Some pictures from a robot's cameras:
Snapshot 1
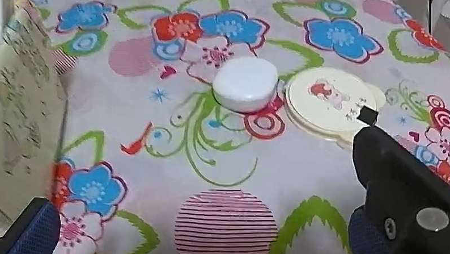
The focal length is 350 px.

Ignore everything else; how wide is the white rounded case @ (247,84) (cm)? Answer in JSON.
{"answer_cm": 4.7}

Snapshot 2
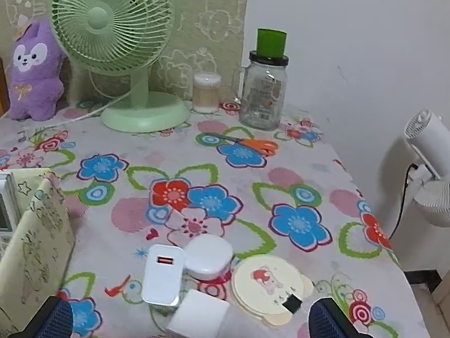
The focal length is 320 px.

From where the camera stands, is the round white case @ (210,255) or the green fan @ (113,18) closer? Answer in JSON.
{"answer": "round white case"}

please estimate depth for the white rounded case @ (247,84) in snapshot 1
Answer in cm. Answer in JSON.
{"answer_cm": 25.5}

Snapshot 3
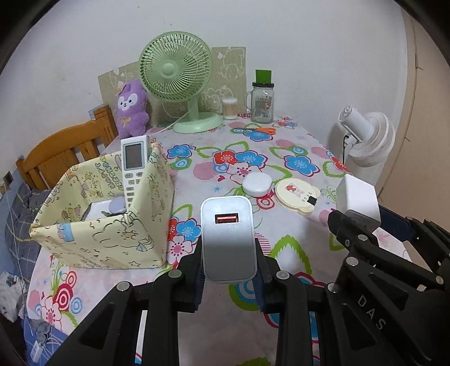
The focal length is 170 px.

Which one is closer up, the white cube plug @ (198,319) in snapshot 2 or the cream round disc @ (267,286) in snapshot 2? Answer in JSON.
{"answer": "white cube plug"}

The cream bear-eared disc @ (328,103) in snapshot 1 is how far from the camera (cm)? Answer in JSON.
{"answer_cm": 24.8}

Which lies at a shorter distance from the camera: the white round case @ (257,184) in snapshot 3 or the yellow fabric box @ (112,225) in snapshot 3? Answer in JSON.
{"answer": "yellow fabric box"}

